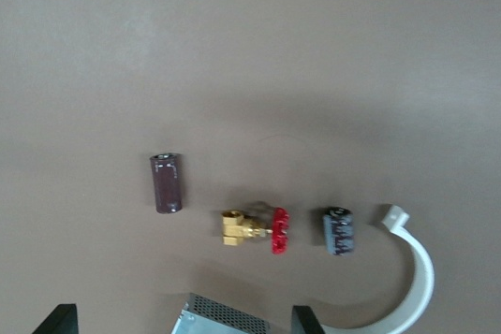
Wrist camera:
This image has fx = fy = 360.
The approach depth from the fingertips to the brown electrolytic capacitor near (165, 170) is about 22.5 centimeters.
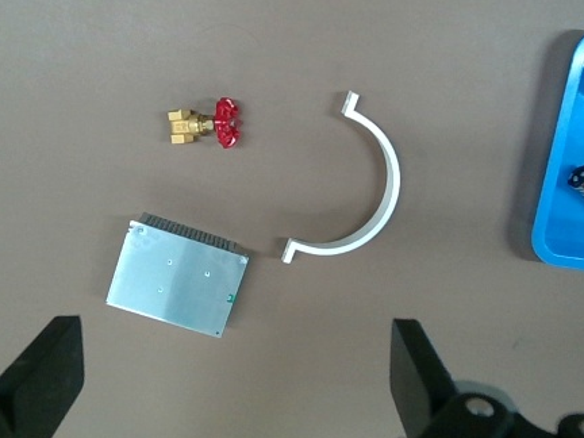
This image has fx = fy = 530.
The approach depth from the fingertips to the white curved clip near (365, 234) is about 40.1 centimeters.
